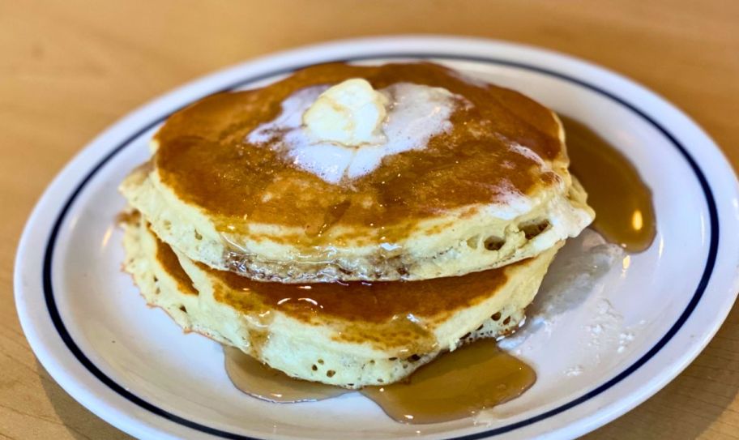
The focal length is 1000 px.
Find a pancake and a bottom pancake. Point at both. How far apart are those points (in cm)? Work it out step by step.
Pancake: pixel (373, 209), depth ≈ 28.0 cm
Bottom pancake: pixel (334, 313), depth ≈ 28.0 cm
Gap in the image plane ≈ 3.1 cm
Depth gap = 28.0 - 28.0 = 0.0 cm
Distance = sqrt(gap in the image plane^2 + depth gap^2) = sqrt(3.1^2 + 0.0^2) = 3.1 cm
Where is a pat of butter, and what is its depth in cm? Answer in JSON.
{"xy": [348, 114], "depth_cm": 30.5}
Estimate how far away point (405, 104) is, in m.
0.317
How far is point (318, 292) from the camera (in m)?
0.284
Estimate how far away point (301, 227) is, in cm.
28.0
